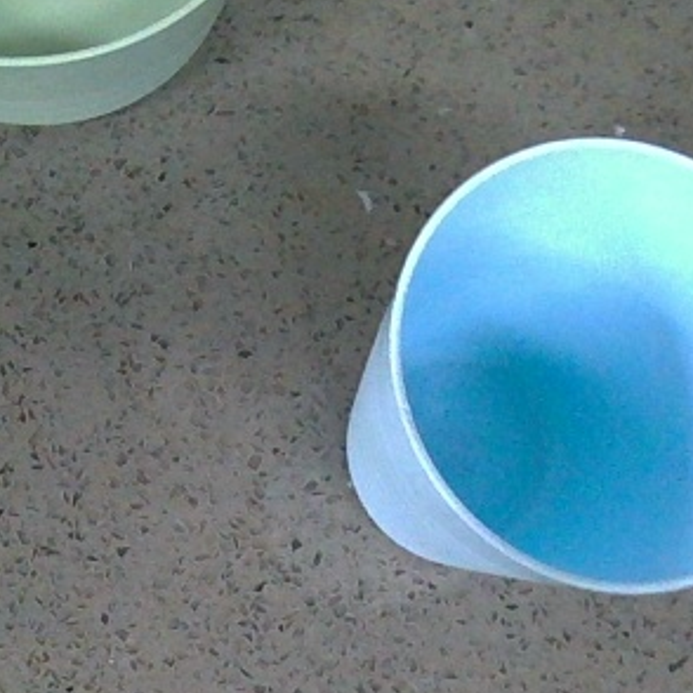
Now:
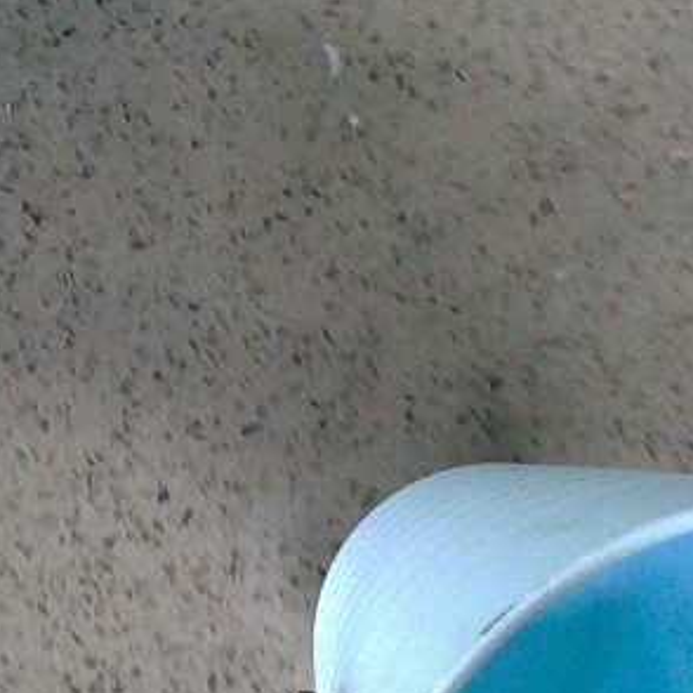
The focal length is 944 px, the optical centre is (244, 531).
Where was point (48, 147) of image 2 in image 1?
[162, 292]
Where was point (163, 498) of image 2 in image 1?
[295, 549]
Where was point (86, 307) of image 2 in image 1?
[209, 408]
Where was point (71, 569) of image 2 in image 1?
[230, 617]
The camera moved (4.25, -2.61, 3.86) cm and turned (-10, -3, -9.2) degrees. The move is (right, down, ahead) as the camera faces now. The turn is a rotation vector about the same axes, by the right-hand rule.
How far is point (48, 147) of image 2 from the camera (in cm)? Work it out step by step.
Same point in image 1: (162, 292)
Lens distortion: small
Corrected for the turn = (162, 292) rotated by (10, 3, 9.2) degrees = (263, 101)
Parallax in x = 263 - 48 = 215 px
Pixels from centre = 263 - 244 = 19 px
Depth = (focal length * move right - pixels from centre * move ahead) / parallax = (944 * 4.25 - 19 * 3.86) / 215 = (4012 - 73.34) / 215 = 3938.66 / 215 = 18.3 cm
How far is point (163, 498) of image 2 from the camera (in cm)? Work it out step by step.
Same point in image 1: (295, 549)
Lens distortion: small
Corrected for the turn = (295, 549) rotated by (10, 3, 9.2) degrees = (355, 396)
Parallax in x = 355 - 163 = 192 px
Pixels from centre = 355 - 244 = 111 px
Depth = (focal length * move right - pixels from centre * move ahead) / parallax = (944 * 4.25 - 111 * 3.86) / 192 = (4012 - 428.46) / 192 = 3583.54 / 192 = 18.7 cm
